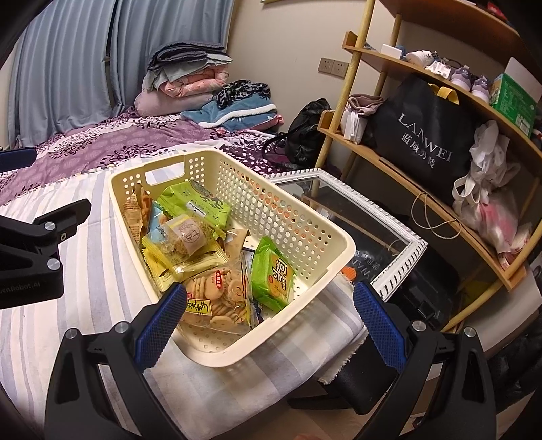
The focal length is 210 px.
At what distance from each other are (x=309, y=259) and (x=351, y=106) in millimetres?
540

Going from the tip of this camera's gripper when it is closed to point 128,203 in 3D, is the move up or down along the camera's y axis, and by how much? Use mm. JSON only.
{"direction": "up", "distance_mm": 61}

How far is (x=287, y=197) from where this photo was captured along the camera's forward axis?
10.06 inches

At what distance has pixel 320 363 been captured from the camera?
0.192m

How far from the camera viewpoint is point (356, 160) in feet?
2.799

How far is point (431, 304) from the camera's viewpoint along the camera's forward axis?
0.422 metres

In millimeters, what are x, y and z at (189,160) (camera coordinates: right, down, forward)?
(-133, -102, 314)

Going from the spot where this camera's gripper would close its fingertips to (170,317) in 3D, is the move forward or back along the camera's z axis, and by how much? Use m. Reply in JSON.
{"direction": "back", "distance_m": 0.046}

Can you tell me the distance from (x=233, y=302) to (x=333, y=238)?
12.8cm

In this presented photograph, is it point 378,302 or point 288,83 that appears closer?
point 378,302

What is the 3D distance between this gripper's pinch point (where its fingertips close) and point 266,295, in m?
0.089

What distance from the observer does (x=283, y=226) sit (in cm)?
27.0

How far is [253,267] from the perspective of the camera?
0.236 m

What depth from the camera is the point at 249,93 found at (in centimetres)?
110.6

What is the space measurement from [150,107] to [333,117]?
1159mm

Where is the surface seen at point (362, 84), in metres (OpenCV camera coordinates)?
(0.407, -0.611, 0.706)

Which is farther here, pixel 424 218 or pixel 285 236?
pixel 424 218

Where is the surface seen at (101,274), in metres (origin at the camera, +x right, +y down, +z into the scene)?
(-0.239, 0.072, 0.216)

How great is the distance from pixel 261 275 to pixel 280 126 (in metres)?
1.169

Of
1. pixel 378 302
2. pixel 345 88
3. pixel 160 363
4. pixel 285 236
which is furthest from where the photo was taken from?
pixel 345 88

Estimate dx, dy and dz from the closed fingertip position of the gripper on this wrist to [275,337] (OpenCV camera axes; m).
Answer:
(0.005, 0.095, 0.084)

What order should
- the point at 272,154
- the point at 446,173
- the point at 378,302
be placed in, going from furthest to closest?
the point at 272,154, the point at 446,173, the point at 378,302

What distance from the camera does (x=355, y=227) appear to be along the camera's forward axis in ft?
1.455

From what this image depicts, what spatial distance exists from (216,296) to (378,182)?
850mm

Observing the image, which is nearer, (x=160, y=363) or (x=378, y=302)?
(x=378, y=302)

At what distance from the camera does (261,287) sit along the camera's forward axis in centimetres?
20.5

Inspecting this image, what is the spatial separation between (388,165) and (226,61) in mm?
1212
